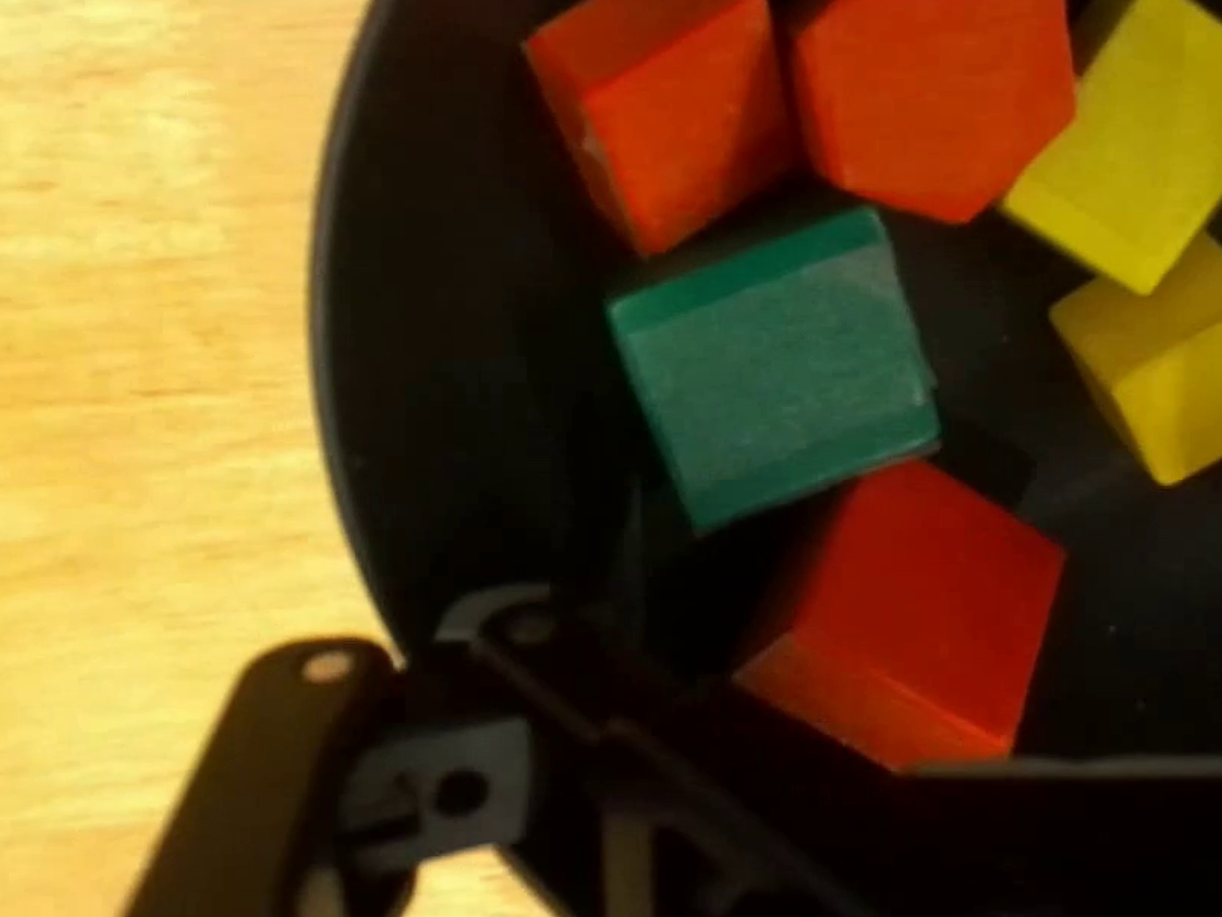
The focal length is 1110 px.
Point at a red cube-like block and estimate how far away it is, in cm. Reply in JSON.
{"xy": [941, 601], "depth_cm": 16.2}
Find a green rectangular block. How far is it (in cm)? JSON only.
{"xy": [774, 375], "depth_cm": 15.2}
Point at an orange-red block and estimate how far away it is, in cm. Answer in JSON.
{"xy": [668, 102], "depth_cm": 14.1}
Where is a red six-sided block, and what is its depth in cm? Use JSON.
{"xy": [937, 87], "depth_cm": 14.3}
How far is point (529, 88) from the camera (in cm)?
14.6
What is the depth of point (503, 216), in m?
0.149
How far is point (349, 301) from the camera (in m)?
0.121
